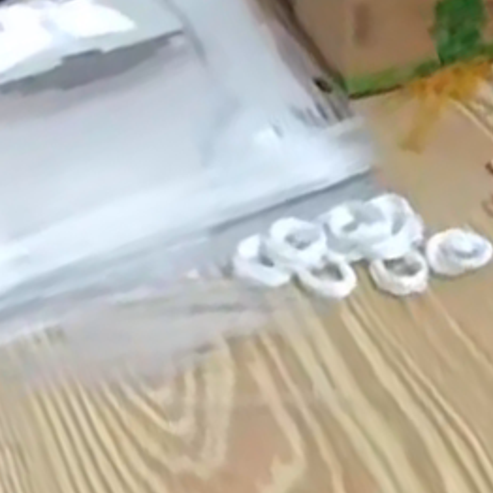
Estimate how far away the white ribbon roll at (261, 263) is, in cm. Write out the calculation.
Endpoints: (242, 239), (281, 286)
Real span ≈ 2.7 cm
Apparent span = √((281 − 242)² + (286 − 239)²) = 61 px
Focal length ≈ 1280 px
Depth = focal length × real span / apparent span = 1280 × 2.7 / 61 = 56.7 cm
